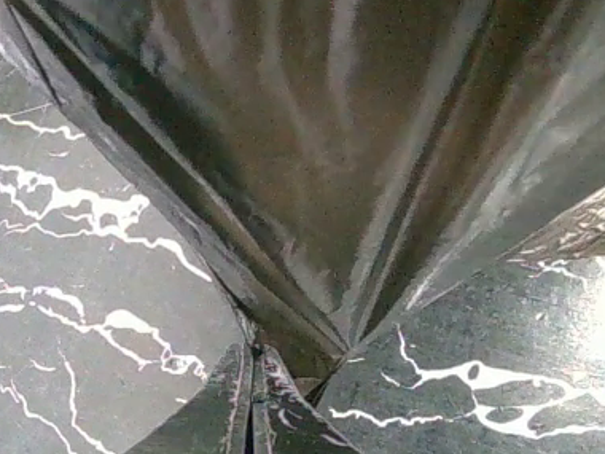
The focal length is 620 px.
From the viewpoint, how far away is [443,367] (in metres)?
0.254

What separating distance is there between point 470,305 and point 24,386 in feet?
0.759

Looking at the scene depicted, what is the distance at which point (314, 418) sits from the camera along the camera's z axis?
0.321ft

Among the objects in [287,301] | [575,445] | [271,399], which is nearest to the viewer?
[271,399]

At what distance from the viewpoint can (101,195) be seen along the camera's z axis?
32.6 centimetres

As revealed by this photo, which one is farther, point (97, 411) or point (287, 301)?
point (97, 411)

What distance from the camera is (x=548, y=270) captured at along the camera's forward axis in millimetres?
250

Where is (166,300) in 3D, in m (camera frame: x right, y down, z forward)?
(-0.067, 0.036, 0.300)

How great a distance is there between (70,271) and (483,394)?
8.41 inches

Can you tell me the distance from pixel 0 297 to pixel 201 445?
11.53 inches

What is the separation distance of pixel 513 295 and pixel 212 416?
185 mm

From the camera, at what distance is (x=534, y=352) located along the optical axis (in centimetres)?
24.5

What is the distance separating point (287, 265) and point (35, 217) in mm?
248

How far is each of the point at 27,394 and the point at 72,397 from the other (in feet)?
0.097

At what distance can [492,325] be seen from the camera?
0.252 metres

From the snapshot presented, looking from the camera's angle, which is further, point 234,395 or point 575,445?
point 575,445

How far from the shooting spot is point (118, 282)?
311 mm

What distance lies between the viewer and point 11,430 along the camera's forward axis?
1.029 feet

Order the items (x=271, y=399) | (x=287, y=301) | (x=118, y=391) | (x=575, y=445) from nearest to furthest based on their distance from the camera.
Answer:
(x=271, y=399), (x=287, y=301), (x=575, y=445), (x=118, y=391)

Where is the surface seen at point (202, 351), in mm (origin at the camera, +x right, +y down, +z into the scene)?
(-47, 59, 289)

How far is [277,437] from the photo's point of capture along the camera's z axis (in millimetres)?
88

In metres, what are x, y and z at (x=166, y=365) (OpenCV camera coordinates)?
(-0.066, 0.067, 0.293)

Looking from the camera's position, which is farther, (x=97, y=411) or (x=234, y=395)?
(x=97, y=411)
